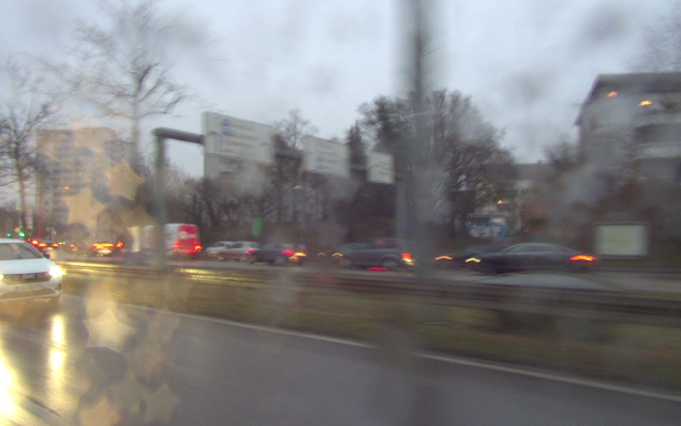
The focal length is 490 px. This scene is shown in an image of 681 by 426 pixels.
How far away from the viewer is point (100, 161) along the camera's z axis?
20699mm

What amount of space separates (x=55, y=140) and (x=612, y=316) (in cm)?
2924

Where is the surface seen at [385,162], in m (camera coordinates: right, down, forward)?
(3.06, -3.38, 34.28)

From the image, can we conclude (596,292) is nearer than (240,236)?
Yes

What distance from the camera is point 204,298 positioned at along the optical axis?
10.4m

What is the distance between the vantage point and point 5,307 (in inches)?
416

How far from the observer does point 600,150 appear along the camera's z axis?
33.1 meters

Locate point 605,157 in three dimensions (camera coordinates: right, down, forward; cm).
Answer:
(1770, -361, 3418)

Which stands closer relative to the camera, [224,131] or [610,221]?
[224,131]

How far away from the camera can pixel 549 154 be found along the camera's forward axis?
39.1 m

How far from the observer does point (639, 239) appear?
29.5m

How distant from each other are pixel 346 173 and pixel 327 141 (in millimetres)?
2484

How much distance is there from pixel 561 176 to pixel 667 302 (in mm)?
37174

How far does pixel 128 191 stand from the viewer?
6308 centimetres

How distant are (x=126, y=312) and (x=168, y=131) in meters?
10.9

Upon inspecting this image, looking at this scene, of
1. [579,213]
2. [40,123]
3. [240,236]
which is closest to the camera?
[40,123]

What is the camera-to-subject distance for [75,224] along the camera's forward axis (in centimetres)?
2629

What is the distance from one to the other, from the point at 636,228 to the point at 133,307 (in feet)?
95.3

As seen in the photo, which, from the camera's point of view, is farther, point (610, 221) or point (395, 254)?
point (610, 221)

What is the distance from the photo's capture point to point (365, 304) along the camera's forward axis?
10.6 m

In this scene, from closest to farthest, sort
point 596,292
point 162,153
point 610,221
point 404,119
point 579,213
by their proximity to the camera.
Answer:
point 596,292 → point 404,119 → point 162,153 → point 610,221 → point 579,213

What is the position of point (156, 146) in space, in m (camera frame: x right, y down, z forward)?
(-8.03, -2.80, 21.03)

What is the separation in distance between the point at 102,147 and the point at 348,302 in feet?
48.0
